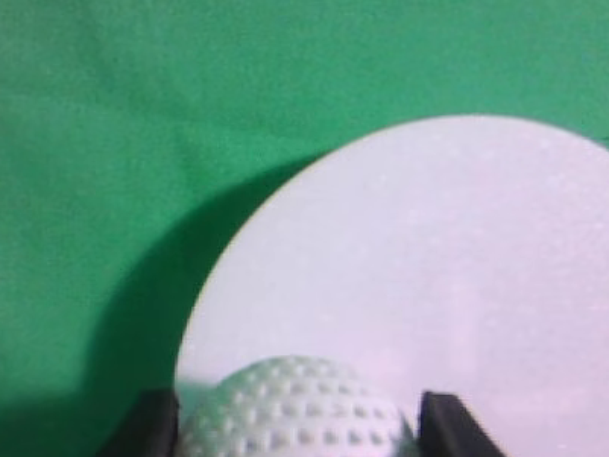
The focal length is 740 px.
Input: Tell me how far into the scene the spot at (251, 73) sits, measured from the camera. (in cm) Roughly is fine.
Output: roughly 17 cm
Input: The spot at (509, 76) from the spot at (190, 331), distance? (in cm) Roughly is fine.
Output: roughly 9 cm
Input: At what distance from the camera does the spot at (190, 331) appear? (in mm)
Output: roughly 154 mm
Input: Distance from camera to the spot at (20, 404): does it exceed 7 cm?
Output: yes
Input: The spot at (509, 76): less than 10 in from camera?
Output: yes
